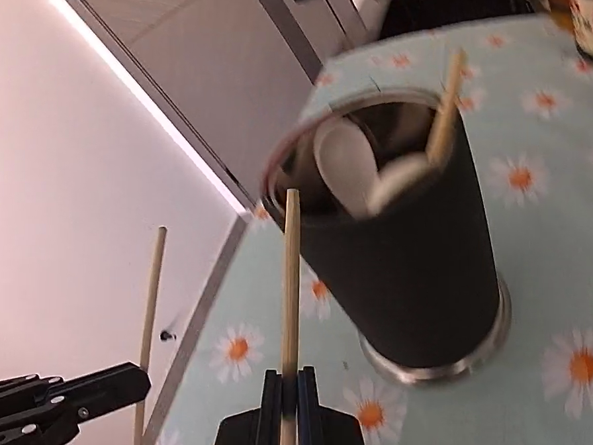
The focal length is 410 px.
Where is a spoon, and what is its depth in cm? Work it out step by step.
Pixel: (347, 163)
Edges: (322, 178), (375, 159)
Size in pixels = sqrt((375 - 322)^2 + (178 - 159)^2) = 56 px
True size: about 3.3 cm
Depth = focal length * true size / size in pixels = 410 * 3.3 / 56 = 24.2 cm
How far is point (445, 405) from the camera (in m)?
0.252
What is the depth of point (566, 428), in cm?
19.6
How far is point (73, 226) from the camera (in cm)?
132.9
